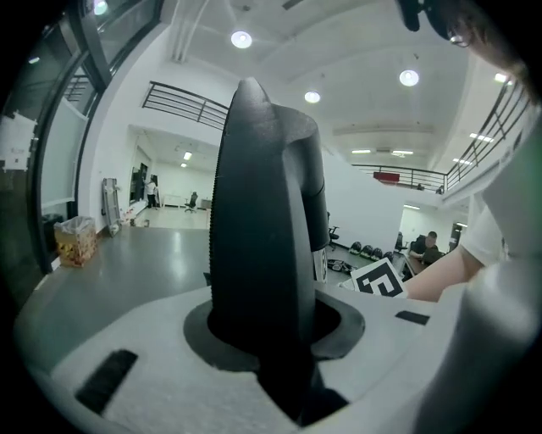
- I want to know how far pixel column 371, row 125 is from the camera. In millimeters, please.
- 4663 mm.
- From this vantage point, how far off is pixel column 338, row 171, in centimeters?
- 462.6 cm.
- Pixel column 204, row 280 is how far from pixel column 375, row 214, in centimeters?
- 485.2 cm.
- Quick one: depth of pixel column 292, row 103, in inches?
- 176.6 in.
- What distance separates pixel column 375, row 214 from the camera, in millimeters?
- 3518 mm.
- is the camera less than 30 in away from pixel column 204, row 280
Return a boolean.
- False
